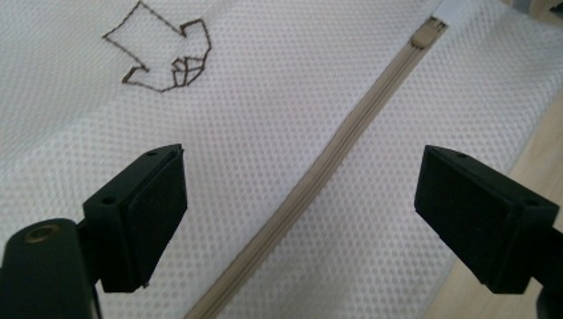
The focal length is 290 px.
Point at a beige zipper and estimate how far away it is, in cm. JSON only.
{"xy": [306, 190], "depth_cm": 15.6}
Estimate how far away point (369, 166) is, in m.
0.159
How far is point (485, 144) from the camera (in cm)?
16.1
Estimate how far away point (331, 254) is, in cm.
14.8
